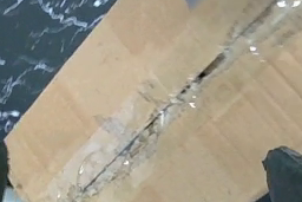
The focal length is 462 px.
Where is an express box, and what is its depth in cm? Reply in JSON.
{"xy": [198, 130], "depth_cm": 28.0}
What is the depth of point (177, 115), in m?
0.285
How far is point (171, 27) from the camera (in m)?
0.282
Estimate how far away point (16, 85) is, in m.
0.580
